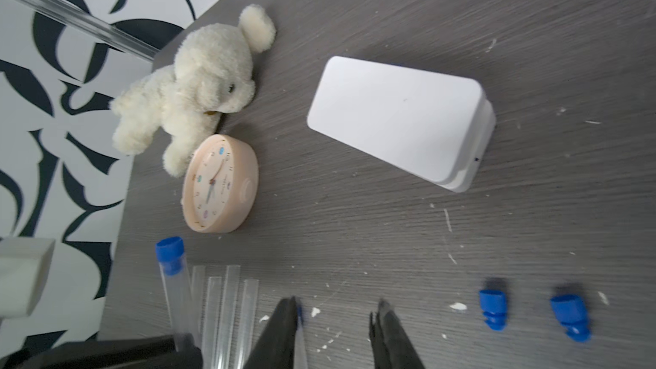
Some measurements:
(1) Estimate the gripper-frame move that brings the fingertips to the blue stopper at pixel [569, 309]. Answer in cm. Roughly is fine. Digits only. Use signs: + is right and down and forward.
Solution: 13, 6, 5
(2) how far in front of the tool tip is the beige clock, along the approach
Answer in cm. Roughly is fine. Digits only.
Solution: 26
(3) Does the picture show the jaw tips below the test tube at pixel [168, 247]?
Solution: yes
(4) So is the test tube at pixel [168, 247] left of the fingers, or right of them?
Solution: left
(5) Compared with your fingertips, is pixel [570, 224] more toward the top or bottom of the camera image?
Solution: top
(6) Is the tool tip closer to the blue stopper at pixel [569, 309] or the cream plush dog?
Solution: blue stopper
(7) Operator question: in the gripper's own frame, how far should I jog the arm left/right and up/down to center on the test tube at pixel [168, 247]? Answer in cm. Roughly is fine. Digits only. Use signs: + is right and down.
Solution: -11, 5
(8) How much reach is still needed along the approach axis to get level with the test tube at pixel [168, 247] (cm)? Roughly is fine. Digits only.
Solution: 7
